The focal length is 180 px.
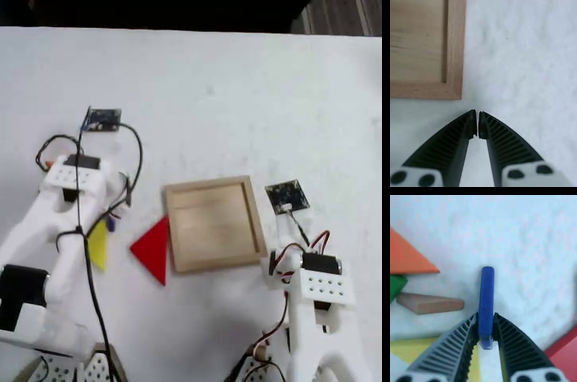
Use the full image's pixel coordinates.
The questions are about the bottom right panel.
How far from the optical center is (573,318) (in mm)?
130

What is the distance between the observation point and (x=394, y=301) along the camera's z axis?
0.424ft

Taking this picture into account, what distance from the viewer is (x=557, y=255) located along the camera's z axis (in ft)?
0.387

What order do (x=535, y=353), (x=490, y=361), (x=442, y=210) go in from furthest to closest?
(x=490, y=361) > (x=442, y=210) > (x=535, y=353)

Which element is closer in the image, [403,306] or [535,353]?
[535,353]

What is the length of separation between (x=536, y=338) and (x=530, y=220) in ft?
0.281

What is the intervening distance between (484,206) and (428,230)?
0.127 ft

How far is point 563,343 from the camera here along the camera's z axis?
0.422ft

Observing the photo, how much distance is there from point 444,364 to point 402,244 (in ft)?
0.243

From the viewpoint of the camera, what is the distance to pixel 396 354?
5.29 inches

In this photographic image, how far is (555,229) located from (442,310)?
3.57 inches

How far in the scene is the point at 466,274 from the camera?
12.3 cm

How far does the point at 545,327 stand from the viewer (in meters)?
0.132

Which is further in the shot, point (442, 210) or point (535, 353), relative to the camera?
point (442, 210)

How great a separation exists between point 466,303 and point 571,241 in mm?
84

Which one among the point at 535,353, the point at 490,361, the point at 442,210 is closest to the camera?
the point at 535,353

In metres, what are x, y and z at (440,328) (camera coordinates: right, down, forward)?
(-0.032, 0.030, 0.134)

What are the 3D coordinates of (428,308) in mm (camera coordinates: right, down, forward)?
(-33, 12, 109)

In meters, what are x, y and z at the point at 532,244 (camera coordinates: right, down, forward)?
(0.033, -0.029, 0.117)

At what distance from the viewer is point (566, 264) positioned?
0.392 ft

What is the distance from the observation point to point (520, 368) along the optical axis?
80 mm

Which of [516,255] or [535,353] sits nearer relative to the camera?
[535,353]

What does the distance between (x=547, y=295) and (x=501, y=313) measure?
0.035 m
